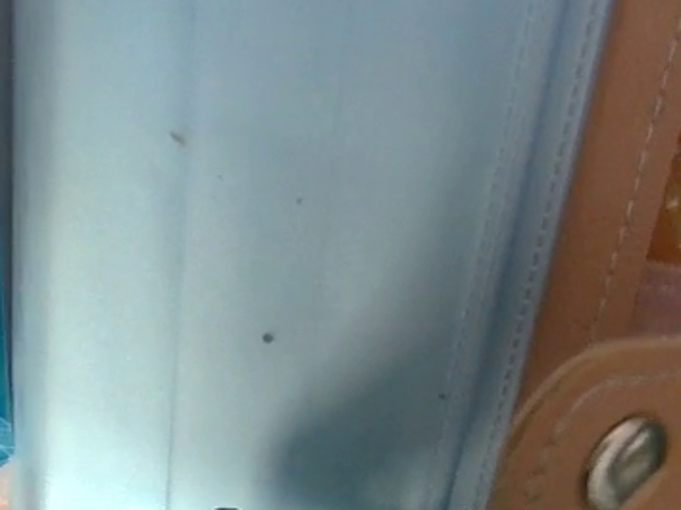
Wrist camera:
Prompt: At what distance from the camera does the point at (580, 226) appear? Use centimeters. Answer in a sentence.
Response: The estimated depth of the point at (580, 226) from the camera is 8.7 centimeters.

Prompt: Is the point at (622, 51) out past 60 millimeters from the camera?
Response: yes

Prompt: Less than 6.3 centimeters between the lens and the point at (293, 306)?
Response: no

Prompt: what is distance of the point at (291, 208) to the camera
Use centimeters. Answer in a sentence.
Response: The point at (291, 208) lies at roughly 9.0 centimeters from the camera.

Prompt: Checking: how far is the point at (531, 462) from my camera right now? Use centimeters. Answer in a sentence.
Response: The point at (531, 462) sits 9.5 centimeters from the camera.

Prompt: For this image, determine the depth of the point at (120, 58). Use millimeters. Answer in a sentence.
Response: The distance from the camera to the point at (120, 58) is 91 millimeters.

